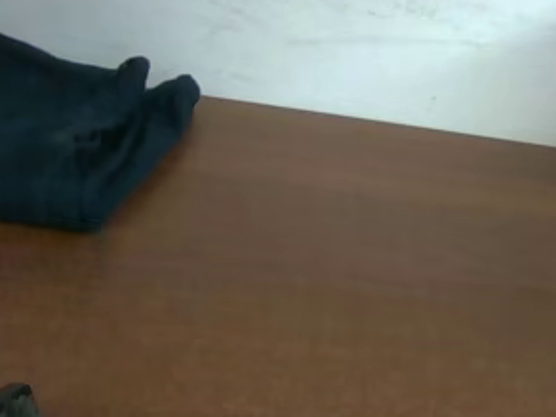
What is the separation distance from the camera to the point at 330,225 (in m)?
0.453

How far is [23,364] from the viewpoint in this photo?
12.42 inches

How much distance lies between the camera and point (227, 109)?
60.6cm

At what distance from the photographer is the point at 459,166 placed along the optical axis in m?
0.562

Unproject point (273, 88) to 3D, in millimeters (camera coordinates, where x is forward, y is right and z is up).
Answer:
(623, -3, 121)

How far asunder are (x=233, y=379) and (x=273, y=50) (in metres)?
0.373

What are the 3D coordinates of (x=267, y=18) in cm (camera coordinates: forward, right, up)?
(58.8, -0.9, 18.1)

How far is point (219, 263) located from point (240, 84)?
27.3cm

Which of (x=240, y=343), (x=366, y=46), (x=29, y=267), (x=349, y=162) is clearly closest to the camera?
(x=240, y=343)

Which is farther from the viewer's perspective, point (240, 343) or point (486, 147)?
point (486, 147)

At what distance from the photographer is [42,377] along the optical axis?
0.309 meters

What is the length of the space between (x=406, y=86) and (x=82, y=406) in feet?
1.440

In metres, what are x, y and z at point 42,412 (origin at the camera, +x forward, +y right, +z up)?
(0.294, -0.105, -0.092)

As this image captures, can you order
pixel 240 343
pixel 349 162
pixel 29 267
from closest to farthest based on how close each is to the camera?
pixel 240 343 < pixel 29 267 < pixel 349 162

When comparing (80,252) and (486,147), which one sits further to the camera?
(486,147)

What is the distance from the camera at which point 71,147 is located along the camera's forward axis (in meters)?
0.406

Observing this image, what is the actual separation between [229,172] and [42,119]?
14.0cm

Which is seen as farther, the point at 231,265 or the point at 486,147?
the point at 486,147

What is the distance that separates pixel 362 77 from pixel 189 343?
0.364m

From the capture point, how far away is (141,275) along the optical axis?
384 millimetres

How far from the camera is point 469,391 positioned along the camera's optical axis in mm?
329

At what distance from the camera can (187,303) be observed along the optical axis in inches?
14.41

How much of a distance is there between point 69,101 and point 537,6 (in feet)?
1.400
